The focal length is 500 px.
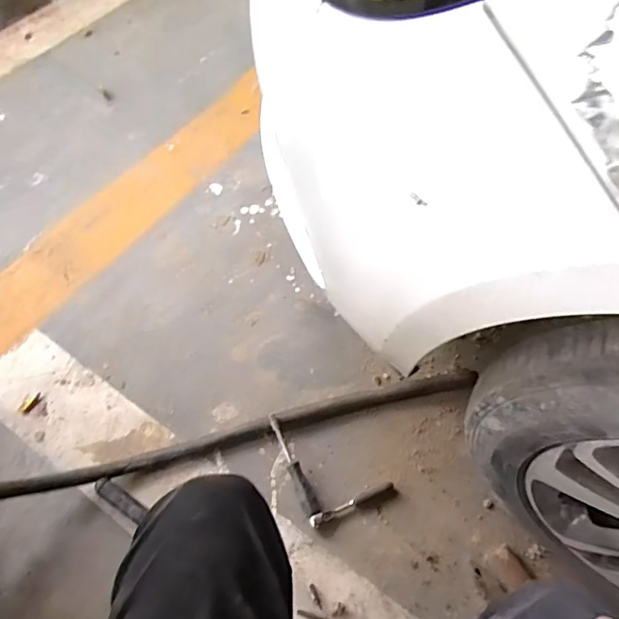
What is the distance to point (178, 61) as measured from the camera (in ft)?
3.73

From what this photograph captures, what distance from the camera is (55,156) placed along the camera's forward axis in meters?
1.01

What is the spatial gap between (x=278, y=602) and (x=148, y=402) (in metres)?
0.44

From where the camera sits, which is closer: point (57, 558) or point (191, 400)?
point (57, 558)

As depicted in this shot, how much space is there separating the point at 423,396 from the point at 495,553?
0.857 ft

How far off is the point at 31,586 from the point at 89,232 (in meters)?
0.60

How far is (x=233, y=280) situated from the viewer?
971 mm

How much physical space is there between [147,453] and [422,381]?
0.47 metres

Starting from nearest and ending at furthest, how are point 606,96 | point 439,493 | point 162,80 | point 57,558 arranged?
point 606,96
point 57,558
point 439,493
point 162,80

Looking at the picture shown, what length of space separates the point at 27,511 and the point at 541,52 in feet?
2.76

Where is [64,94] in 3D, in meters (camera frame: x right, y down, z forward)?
(-0.516, -0.453, 1.059)

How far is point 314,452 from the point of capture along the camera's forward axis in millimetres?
828

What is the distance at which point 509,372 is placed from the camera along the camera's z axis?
506 mm

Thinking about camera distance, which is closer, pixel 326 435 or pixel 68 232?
pixel 326 435

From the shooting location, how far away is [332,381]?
0.89m

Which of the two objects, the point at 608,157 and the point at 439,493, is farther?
the point at 439,493

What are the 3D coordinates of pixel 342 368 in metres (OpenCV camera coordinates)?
(0.059, 0.105, 0.906)

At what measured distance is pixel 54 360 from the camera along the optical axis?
0.85 m

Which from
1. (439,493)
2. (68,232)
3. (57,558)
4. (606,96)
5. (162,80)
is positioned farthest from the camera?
(162,80)

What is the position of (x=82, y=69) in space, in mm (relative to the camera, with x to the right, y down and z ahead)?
(-487, -517, 1083)

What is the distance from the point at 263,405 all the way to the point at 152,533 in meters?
0.36

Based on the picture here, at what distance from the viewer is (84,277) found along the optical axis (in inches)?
36.61

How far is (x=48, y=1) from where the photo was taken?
3.655ft
